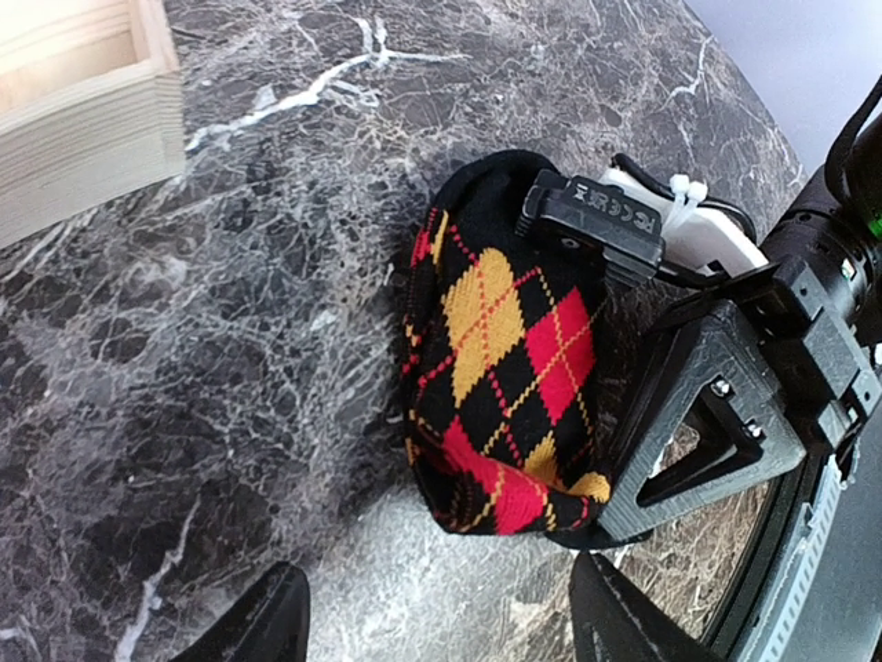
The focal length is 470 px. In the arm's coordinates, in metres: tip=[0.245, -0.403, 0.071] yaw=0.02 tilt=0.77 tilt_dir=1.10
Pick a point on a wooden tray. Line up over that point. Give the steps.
Wooden tray: pixel (124, 68)
Spot straight below the gripper: (365, 538)
Offset right in the image: about -0.084 m
Offset up in the image: about 0.117 m
Image right, in the arm's axes = (cos(yaw), sin(yaw)) = (cos(0.02), sin(0.02)) = (1.000, 0.020)
Image up, in the arm's axes = (-sin(yaw), cos(yaw)) = (-0.020, 1.000)
Move = offset right * image right + offset up * image up = -0.084 * (1.000, 0.020) + 0.117 * (-0.020, 1.000) = (-0.086, 0.115) m
Goal = tip + move = (0.245, -0.403) + (-0.086, 0.115) = (0.159, -0.288) m
Distance to move = sqrt((-0.086)^2 + 0.115^2) = 0.144 m
Lined up before the move (within 0.02 m)? 0.144 >= 0.02, so no
